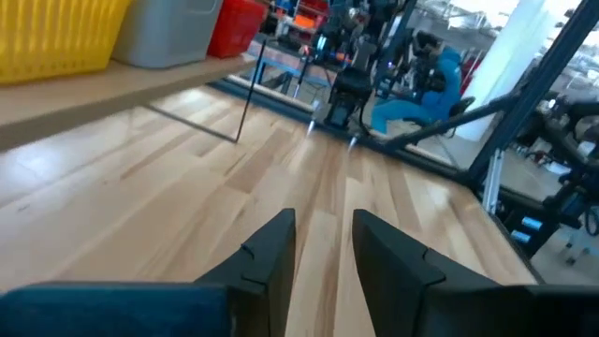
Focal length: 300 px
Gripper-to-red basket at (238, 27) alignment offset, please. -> Adjust 88 mm to the left and 94 mm up.
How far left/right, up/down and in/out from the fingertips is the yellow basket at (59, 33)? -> 144 mm to the left, 70 mm up and 84 mm forward.
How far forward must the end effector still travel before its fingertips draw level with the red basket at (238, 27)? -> Close to 306 mm.
